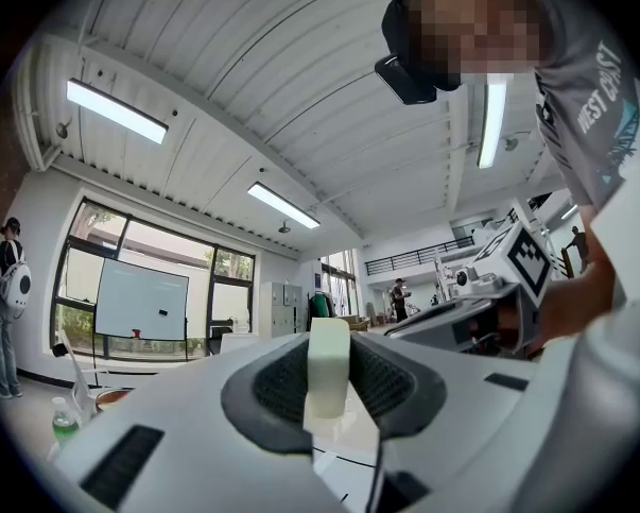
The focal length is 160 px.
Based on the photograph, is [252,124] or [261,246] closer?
[252,124]

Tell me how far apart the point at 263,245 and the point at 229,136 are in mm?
2645

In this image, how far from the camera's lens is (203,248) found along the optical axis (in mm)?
2842

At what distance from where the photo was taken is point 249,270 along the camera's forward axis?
11.786ft

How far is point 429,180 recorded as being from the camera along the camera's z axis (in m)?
2.058

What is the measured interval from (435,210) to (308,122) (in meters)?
2.890

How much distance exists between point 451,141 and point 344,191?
154.8cm

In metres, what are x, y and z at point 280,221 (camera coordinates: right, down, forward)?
(-0.769, -0.686, 3.052)

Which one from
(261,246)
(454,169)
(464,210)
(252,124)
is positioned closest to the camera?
(252,124)

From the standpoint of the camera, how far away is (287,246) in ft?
13.988

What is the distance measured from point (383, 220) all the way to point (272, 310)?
114.73 inches

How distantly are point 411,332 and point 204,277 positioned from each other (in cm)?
352.3

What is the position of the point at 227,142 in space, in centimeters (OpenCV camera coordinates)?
(-102.1, -124.5, 140.9)

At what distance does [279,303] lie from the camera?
316.4cm

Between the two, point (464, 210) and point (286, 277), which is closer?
point (464, 210)

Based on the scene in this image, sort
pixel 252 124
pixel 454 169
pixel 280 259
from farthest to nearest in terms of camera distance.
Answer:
1. pixel 280 259
2. pixel 454 169
3. pixel 252 124

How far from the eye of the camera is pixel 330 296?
461.4 centimetres

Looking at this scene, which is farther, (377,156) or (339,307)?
(339,307)

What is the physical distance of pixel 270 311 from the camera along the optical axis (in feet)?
9.662

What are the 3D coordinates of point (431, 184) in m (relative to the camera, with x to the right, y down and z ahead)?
(1.790, -1.173, 2.133)

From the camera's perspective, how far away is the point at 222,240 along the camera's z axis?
2954mm

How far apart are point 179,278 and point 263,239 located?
2.043 meters

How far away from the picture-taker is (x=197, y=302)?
252.2cm
